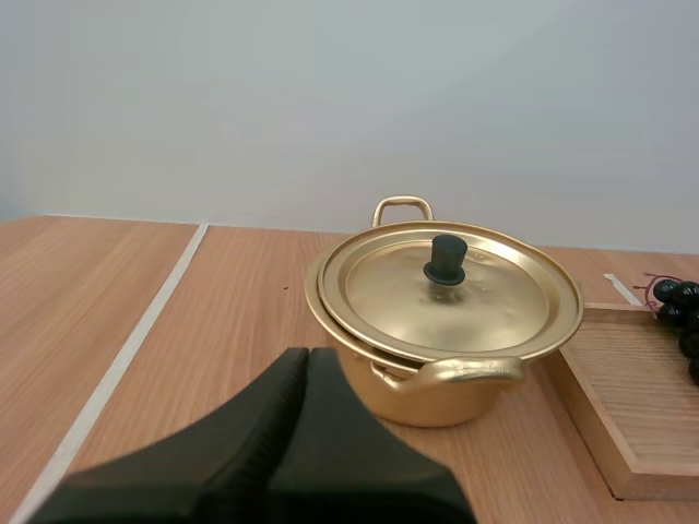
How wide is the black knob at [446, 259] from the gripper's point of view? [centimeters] That'd be about 2.0cm.
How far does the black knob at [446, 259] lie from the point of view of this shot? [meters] About 0.267m from the camera.
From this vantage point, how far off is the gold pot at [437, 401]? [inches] 9.5in.
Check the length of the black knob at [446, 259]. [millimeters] I'd say 34mm.
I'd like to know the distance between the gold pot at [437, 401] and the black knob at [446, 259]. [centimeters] Around 8.5cm, point to point.
